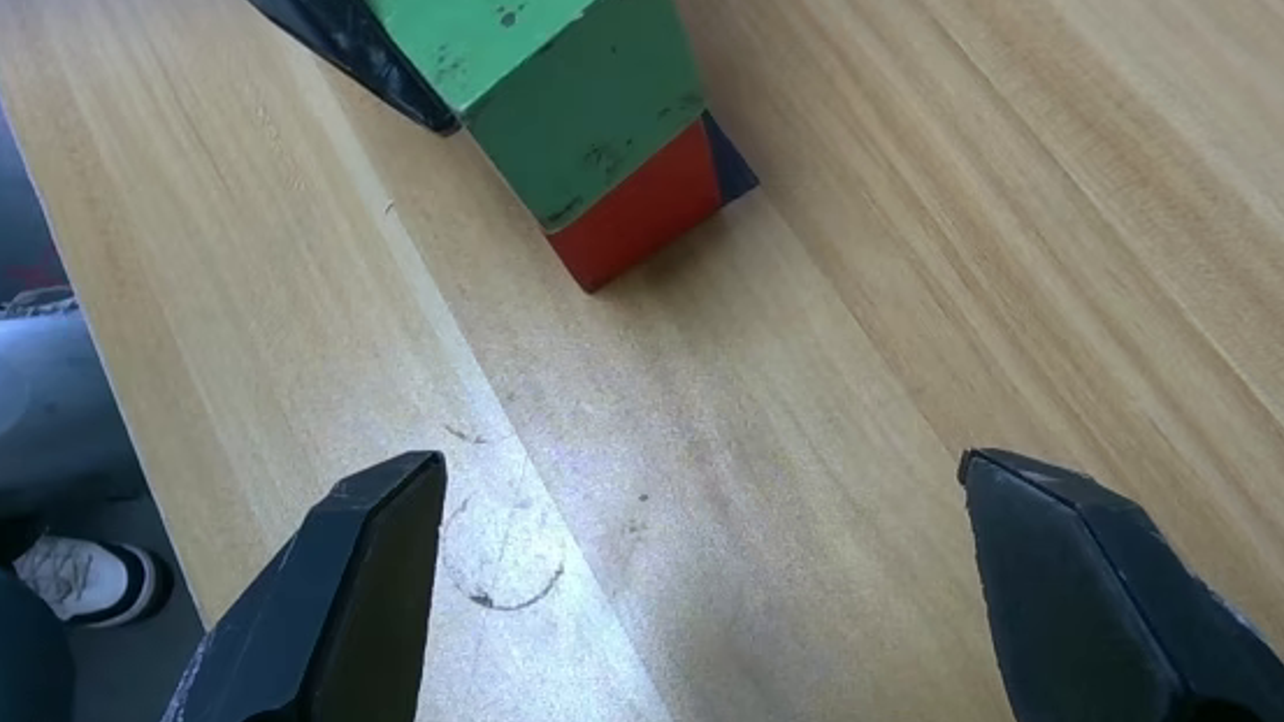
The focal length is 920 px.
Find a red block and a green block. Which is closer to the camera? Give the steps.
Red block: pixel (669, 193), depth ≈ 20.1 cm
Green block: pixel (523, 3), depth ≈ 14.7 cm
Compare the depths: 14.7 < 20.1
Closer to the camera: green block
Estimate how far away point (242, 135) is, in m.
0.253
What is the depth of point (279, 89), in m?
0.254
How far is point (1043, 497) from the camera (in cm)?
10.1
